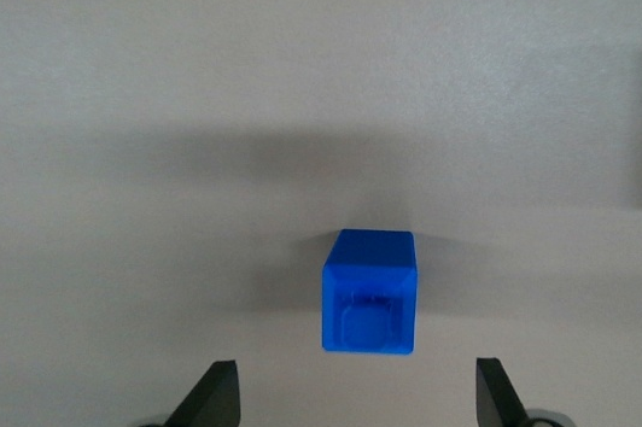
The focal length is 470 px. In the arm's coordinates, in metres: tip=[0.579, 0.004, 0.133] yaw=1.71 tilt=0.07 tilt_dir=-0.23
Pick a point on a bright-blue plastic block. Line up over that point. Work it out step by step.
Bright-blue plastic block: at (369, 270)
Going straight down, the gripper lands at: (374, 282)
Gap right in the image: about -0.002 m
Gap up in the image: about 0.004 m
Image right, in the arm's axes = (cos(yaw), sin(yaw)) = (cos(1.71), sin(1.71)) = (-0.139, 0.990)
Image up, in the arm's axes = (-sin(yaw), cos(yaw)) = (-0.990, -0.139)
Move = gap right * image right + gap up * image up = -0.002 * (-0.139, 0.990) + 0.004 * (-0.990, -0.139) = (-0.004, -0.003) m
Target = tip + move = (0.579, 0.004) + (-0.004, -0.003) = (0.575, 0.001) m
Distance to move = sqrt((-0.004)^2 + (-0.003)^2) = 0.005 m
Lined up before the move (within 0.02 m)? 0.005 < 0.02, so yes
